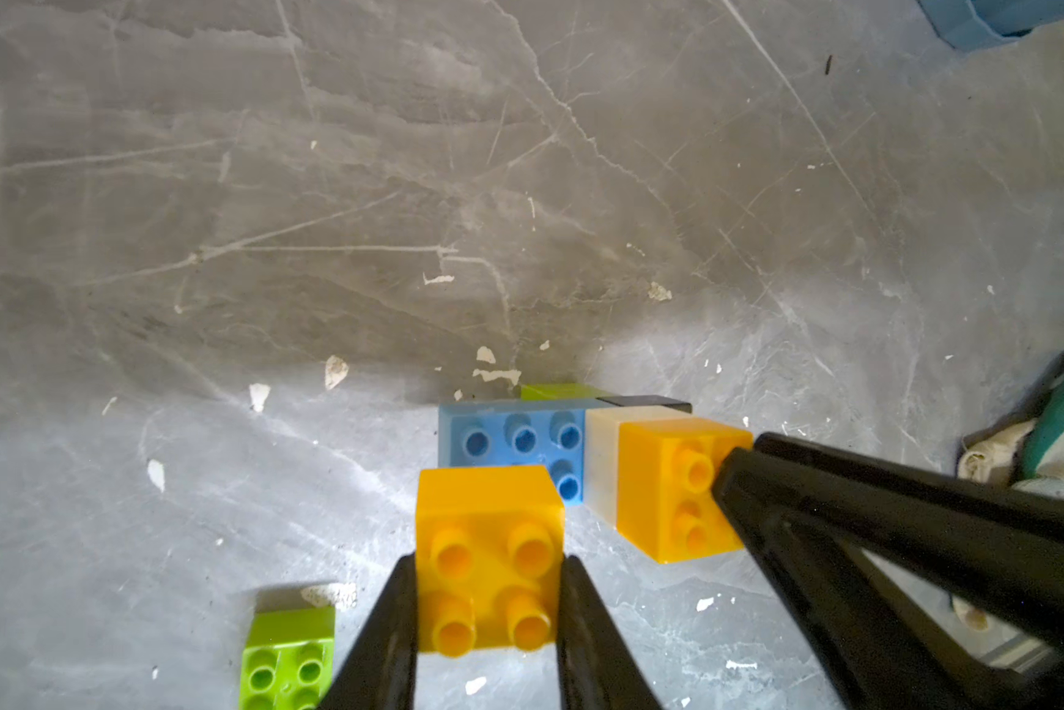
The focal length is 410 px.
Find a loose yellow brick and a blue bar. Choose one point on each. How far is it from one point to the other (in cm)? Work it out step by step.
Loose yellow brick: pixel (488, 519), depth ≈ 8.4 cm
Blue bar: pixel (508, 440), depth ≈ 13.3 cm
Offset across the image ≈ 0.9 cm
Depth offset = 13.3 - 8.4 = 4.9 cm
Straight-line distance = √(offset across the image² + depth offset²) = √(0.9² + 4.9²) = 5.0 cm
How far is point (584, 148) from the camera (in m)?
0.201
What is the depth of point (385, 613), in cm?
7.4
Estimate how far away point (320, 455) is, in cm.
17.0
